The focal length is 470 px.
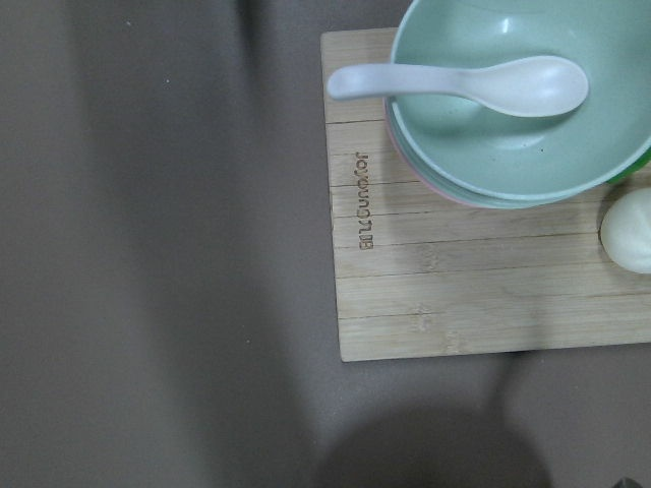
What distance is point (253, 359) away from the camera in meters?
0.368

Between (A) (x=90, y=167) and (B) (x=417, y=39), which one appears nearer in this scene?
(B) (x=417, y=39)

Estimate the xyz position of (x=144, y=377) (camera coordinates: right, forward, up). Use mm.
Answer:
(-143, 370, -106)

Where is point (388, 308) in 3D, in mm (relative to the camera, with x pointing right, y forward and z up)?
(46, 351, -49)

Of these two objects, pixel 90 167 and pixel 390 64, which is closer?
pixel 390 64

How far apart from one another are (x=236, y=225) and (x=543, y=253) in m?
0.230

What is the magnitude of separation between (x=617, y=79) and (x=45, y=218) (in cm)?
39.4

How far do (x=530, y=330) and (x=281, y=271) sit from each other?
0.631 feet

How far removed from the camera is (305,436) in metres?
0.373

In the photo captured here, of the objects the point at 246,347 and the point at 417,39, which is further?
the point at 246,347

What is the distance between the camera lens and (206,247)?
360mm

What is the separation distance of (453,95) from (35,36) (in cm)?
30.8

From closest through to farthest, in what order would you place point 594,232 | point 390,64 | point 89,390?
point 390,64
point 594,232
point 89,390

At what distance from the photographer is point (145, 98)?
0.350 m

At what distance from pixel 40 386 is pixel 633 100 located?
44.8 centimetres

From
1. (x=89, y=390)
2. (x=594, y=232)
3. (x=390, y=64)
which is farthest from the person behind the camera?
(x=89, y=390)

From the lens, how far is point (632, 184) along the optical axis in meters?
0.340

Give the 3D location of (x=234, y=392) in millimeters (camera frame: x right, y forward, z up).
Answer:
(-73, 370, -118)

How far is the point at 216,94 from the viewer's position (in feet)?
1.146

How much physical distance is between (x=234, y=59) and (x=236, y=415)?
273 millimetres

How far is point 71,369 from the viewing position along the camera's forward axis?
14.54 inches

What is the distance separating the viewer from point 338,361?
36.7 centimetres

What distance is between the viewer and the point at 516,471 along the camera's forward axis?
374 millimetres
